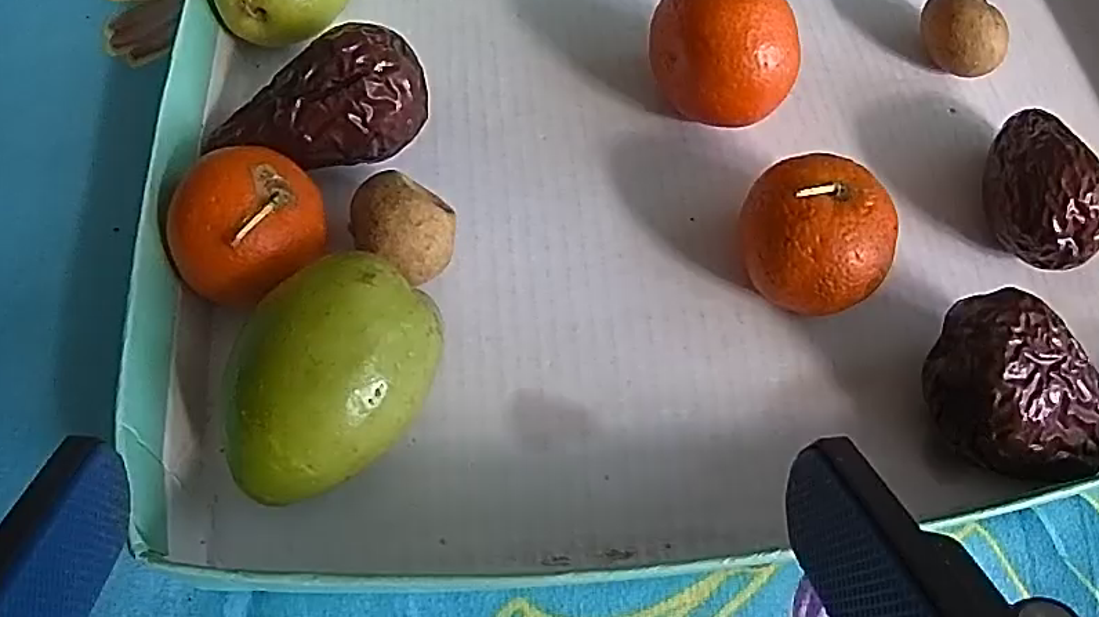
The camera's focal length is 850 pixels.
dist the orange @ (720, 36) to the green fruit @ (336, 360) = 11.0 cm
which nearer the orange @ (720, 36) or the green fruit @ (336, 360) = the green fruit
